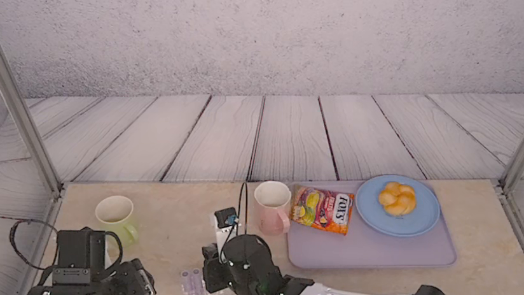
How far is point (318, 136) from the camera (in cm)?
115.9
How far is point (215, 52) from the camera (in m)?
1.00
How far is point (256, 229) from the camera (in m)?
1.14
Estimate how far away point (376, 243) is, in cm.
110.5
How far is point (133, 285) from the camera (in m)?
0.74
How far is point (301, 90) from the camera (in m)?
1.07
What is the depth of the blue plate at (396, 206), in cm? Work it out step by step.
Physical size ~ 20.3 cm
Opposite edges: (354, 206), (439, 206)
Size in pixels = 439 - 354 = 85 px
Focal length ~ 480 px
Depth = focal length * physical size / size in pixels = 480 * 20.3 / 85 = 114.6 cm
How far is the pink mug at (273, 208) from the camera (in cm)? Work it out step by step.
Physical size ~ 12.5 cm
Opposite edges: (273, 180), (273, 236)
Size in pixels = 236 - 180 = 56 px
Depth = focal length * physical size / size in pixels = 480 * 12.5 / 56 = 107.1 cm
